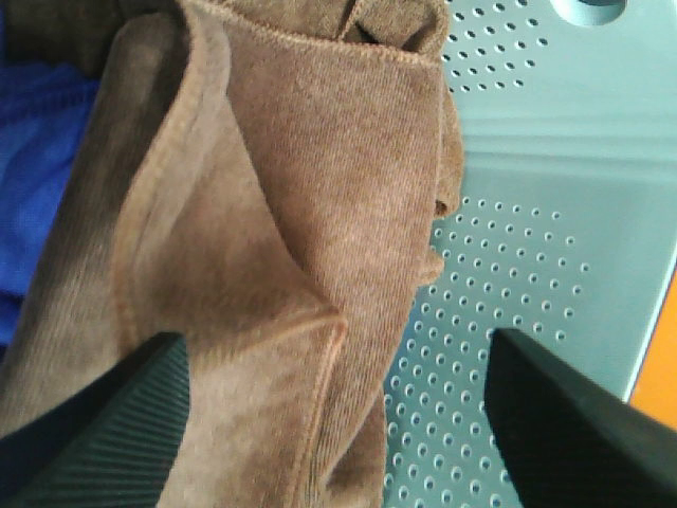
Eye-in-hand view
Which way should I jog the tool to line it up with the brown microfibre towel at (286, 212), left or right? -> left
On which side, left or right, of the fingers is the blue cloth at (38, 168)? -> left
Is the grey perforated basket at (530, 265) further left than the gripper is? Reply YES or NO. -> NO
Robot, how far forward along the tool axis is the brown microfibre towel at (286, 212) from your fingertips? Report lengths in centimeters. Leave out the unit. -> 10.4
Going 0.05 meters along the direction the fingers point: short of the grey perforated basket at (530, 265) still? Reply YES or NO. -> YES
